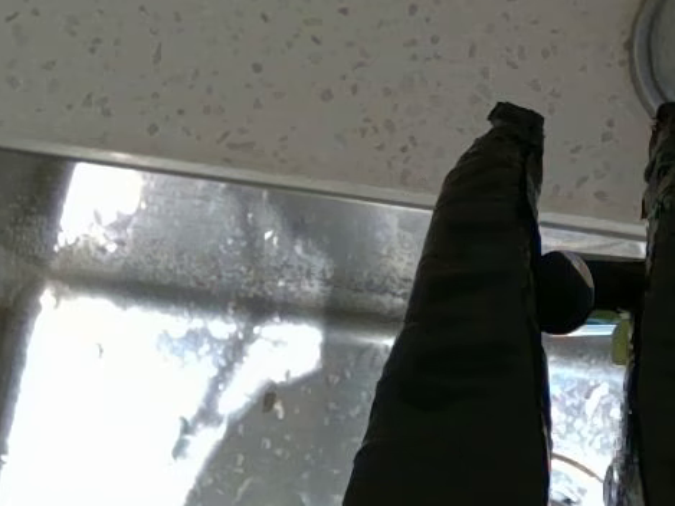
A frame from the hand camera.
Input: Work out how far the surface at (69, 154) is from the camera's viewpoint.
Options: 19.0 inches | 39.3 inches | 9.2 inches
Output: 9.2 inches
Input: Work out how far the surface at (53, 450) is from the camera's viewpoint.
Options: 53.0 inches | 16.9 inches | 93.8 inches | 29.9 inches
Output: 16.9 inches
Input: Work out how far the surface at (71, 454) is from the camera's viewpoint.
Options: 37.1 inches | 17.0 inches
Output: 17.0 inches
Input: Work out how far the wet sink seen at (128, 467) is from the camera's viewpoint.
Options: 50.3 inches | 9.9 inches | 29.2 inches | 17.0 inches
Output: 17.0 inches
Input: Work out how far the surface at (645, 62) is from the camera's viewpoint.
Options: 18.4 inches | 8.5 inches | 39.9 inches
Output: 8.5 inches
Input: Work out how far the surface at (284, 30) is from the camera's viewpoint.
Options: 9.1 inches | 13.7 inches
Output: 9.1 inches
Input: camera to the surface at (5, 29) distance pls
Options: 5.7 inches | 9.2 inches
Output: 9.2 inches
